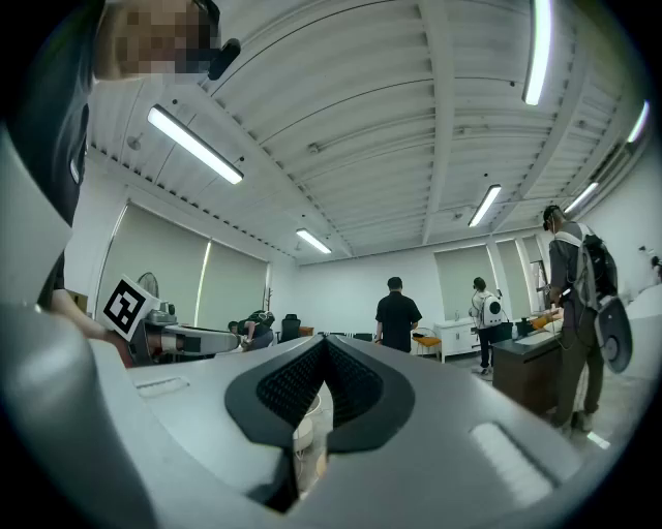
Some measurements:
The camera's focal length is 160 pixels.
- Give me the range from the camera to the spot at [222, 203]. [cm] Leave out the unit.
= 228.7
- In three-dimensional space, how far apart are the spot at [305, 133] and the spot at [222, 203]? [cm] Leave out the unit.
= 185.1
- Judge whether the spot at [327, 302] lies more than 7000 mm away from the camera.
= No.
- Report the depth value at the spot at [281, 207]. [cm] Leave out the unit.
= 250.9
